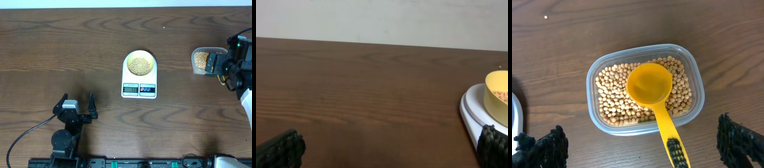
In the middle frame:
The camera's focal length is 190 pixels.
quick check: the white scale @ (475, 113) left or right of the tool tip Right, as far as I can tell.
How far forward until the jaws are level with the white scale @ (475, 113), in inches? 6.9 inches.
